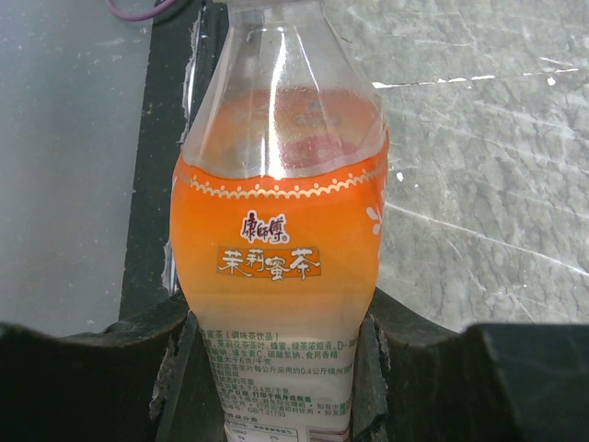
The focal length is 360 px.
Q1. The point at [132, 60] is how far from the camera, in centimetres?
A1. About 38.6 centimetres

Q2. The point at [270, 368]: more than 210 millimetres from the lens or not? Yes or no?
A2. No

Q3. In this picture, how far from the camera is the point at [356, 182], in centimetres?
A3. About 8.1 centimetres

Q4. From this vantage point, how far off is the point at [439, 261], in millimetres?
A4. About 281 millimetres

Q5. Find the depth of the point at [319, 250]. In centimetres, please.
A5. About 7.8 centimetres

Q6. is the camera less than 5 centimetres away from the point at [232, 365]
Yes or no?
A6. No

